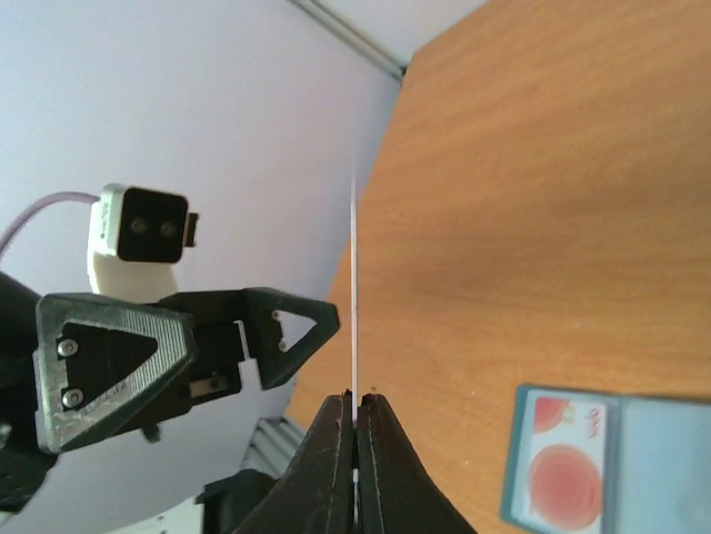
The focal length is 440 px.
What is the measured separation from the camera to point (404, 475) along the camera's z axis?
6.1 centimetres

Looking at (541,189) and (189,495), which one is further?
(189,495)

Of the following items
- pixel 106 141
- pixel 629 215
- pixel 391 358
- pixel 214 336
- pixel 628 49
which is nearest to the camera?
pixel 214 336

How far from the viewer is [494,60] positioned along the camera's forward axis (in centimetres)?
58.7

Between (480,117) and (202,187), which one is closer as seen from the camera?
(480,117)

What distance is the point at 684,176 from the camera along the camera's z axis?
31.9cm

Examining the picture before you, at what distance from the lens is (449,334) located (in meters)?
0.461

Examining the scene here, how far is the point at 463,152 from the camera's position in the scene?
0.566 meters

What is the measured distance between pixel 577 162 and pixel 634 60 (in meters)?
0.104

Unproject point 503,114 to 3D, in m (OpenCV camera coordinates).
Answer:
(0.184, -0.182, 0.528)

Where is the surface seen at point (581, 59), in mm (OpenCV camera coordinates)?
(240, -214, 453)

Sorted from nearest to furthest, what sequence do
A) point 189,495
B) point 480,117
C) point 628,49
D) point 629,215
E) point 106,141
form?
point 629,215 < point 628,49 < point 480,117 < point 106,141 < point 189,495

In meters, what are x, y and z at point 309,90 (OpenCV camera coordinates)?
(-0.079, -0.321, 0.808)

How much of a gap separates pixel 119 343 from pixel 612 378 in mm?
315

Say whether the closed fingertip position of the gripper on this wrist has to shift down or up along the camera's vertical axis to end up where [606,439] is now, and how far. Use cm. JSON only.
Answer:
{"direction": "down", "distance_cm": 8.2}

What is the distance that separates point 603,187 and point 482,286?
0.143m

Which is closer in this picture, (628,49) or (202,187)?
(628,49)

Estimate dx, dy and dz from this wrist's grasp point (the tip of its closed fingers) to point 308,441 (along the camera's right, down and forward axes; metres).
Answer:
(-0.008, -0.005, -0.024)

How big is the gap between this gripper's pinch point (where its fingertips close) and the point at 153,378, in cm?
10.6

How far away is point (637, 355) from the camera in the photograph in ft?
0.984

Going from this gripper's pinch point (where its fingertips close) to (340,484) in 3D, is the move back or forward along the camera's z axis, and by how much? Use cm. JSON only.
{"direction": "back", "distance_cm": 3.4}

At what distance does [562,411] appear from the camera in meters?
0.317

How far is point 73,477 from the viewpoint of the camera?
2.081 ft

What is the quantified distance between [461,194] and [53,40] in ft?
1.992

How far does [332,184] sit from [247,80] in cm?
23.3

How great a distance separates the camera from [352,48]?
85.0cm

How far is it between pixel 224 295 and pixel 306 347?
0.215 feet
